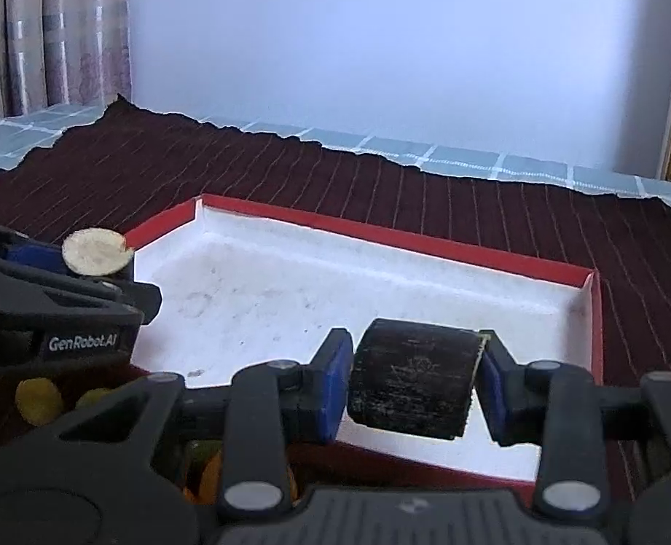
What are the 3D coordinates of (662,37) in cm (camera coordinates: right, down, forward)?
(50.2, -35.9, 67.1)

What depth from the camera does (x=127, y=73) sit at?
126.7 centimetres

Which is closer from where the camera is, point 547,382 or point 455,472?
point 547,382

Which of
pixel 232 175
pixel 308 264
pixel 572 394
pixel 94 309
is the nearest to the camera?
pixel 572 394

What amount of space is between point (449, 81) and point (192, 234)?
0.630 m

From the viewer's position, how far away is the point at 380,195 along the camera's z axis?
54.0 centimetres

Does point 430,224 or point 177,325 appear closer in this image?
point 177,325

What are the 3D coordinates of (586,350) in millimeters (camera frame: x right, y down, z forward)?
(145, 49, 293)

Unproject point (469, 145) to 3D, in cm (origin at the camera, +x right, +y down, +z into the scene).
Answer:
(23.8, -22.7, 92.9)

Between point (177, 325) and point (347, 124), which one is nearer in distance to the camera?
point (177, 325)

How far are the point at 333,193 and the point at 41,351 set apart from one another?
0.433 m

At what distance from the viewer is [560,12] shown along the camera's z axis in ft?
2.432

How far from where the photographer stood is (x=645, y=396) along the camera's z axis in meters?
0.077

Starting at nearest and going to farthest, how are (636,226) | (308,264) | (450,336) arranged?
(450,336)
(308,264)
(636,226)

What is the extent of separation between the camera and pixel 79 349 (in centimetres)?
14.9

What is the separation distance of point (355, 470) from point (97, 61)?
1.336 metres

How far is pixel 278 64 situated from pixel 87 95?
1.829ft

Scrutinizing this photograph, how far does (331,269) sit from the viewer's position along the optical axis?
16.08 inches

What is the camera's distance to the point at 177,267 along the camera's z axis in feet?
1.350

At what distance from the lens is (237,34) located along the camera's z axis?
106.9 cm

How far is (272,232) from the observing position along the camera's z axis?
1.407 ft

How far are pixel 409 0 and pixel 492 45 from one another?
0.558ft

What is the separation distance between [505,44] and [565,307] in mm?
627
